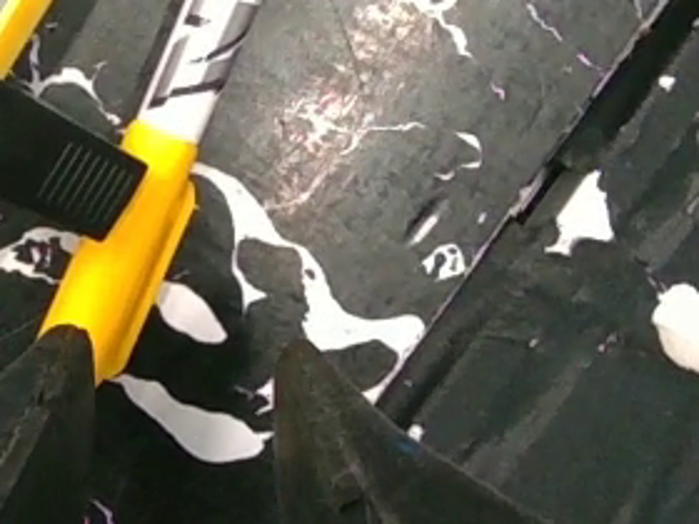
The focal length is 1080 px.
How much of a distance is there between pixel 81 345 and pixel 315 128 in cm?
5.3

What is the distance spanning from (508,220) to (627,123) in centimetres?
2.5

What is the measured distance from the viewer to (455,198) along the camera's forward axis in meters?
0.177

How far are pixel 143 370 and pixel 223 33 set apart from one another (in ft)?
0.179

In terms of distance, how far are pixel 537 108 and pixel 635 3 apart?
2.3 centimetres

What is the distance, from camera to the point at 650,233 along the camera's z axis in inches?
7.42

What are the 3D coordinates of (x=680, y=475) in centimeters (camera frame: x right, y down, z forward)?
(5.6, 3.7, 19.8)

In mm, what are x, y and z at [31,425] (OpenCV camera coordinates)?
(-32, 16, 104)

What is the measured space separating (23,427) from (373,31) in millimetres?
90

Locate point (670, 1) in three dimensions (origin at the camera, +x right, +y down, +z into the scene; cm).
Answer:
(5.1, -4.2, 18.0)

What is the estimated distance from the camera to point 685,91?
18.5 cm

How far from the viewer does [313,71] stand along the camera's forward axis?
0.168 m

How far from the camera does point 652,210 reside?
18.8 cm

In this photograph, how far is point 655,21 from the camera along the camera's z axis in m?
0.180

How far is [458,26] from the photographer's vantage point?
0.172 meters

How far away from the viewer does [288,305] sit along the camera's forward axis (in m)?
0.174

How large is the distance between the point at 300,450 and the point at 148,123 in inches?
2.49

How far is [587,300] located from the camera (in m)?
0.188
